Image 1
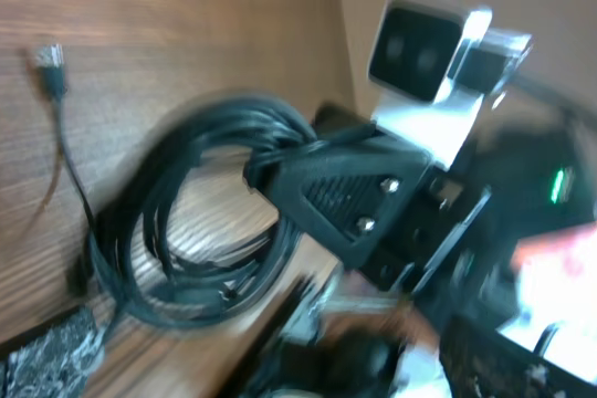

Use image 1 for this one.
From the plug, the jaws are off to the right as seen in the photo.
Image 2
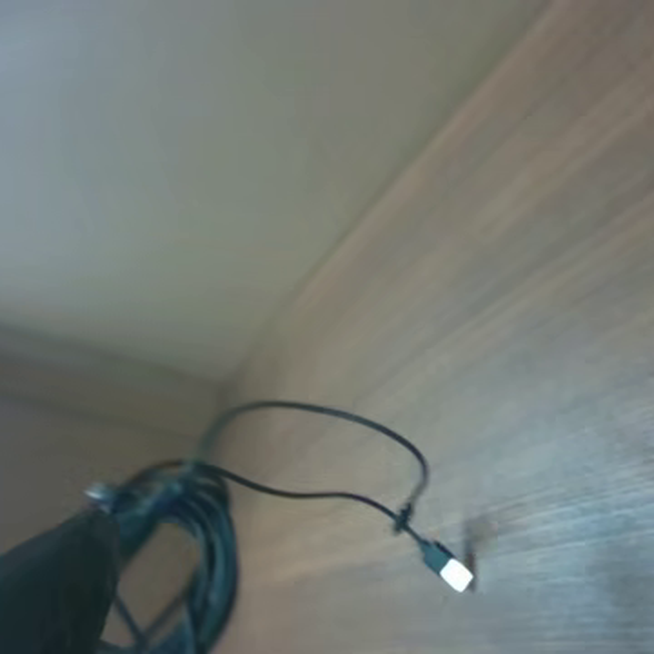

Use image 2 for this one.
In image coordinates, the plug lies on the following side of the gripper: right.
